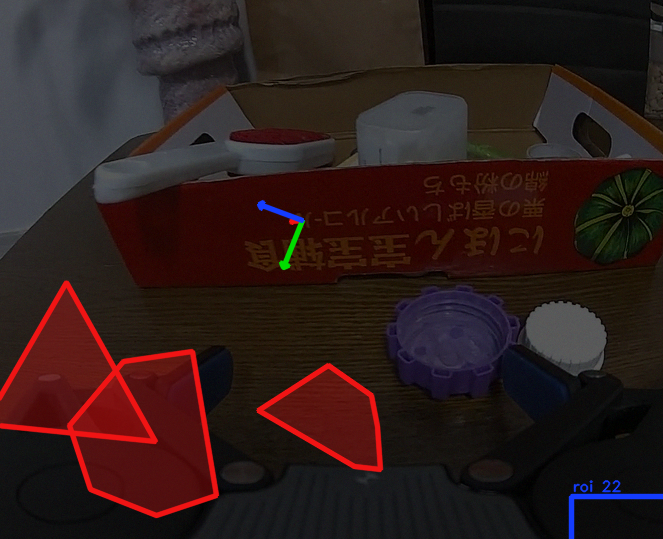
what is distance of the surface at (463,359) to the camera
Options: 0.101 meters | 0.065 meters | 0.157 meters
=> 0.157 meters
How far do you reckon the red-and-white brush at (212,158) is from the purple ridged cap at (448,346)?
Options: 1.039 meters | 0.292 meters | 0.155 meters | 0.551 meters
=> 0.155 meters
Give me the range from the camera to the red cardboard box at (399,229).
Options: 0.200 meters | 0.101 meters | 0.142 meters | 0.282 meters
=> 0.200 meters
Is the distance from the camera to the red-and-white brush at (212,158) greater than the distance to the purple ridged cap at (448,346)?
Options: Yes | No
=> Yes
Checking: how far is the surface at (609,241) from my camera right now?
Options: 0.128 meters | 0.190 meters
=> 0.190 meters
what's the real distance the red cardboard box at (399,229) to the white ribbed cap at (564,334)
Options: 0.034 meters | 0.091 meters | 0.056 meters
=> 0.091 meters
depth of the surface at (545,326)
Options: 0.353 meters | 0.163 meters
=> 0.163 meters
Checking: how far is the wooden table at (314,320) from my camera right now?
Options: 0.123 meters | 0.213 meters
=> 0.213 meters
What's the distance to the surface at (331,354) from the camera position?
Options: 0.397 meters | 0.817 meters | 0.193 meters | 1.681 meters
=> 0.193 meters
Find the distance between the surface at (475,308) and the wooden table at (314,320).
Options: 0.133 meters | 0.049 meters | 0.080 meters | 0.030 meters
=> 0.080 meters
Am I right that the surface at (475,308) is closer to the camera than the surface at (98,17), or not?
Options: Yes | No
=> Yes
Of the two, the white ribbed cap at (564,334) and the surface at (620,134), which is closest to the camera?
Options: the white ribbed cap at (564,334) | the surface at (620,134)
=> the white ribbed cap at (564,334)
